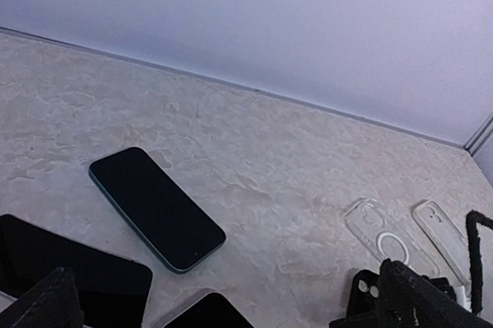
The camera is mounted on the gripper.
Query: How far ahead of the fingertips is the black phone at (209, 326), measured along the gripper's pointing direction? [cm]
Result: 9.0cm
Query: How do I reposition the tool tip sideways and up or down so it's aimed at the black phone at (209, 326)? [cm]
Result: 1.2cm to the left; 18.1cm down
